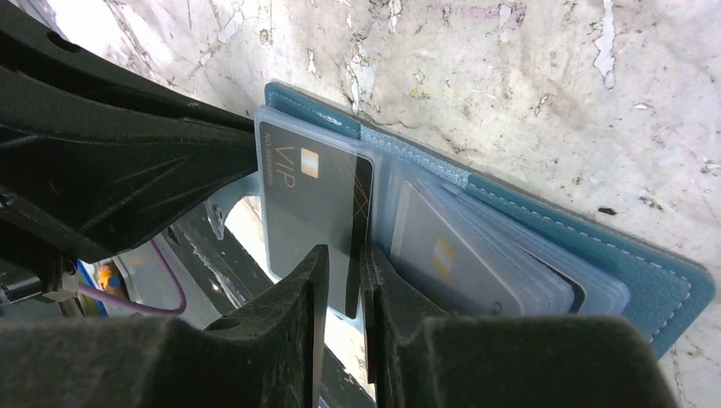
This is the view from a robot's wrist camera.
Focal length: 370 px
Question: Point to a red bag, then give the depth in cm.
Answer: Red bag not found

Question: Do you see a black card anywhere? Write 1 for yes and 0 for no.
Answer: 1

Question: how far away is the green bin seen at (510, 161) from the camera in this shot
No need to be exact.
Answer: Not found

